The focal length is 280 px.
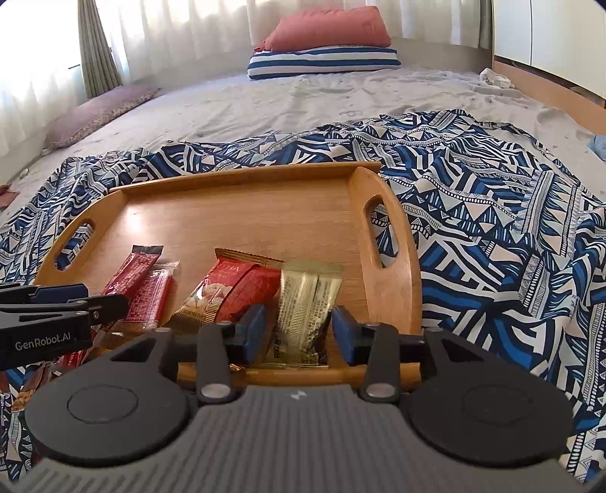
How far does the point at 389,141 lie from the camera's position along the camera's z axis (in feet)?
1.334

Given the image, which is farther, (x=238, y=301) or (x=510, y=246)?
(x=510, y=246)

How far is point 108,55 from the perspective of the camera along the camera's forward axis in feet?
3.750

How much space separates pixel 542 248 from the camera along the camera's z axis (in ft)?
0.673

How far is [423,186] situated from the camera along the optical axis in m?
0.280

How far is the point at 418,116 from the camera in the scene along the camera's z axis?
476 millimetres

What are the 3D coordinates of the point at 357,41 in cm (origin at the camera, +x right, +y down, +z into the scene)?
(24.4, -84.1, 95.5)

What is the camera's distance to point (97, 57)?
3.552ft

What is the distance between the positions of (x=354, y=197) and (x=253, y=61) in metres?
1.068

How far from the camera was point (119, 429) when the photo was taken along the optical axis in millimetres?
37

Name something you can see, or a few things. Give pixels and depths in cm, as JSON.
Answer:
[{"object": "patterned blanket", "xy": [492, 212], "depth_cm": 24.1}, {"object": "red nut bag", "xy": [231, 292], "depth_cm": 16.7}, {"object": "gold packet", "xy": [306, 315], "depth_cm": 17.1}]

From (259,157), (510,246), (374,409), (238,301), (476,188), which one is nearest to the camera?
(374,409)

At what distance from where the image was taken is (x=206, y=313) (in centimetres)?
15.4

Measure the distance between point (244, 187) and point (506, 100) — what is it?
0.848 m

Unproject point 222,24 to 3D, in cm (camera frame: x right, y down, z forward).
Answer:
(-42.3, -118.3, 116.9)

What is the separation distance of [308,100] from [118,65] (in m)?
1.525

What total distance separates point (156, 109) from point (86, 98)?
2.612 ft

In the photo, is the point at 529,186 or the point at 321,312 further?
the point at 529,186
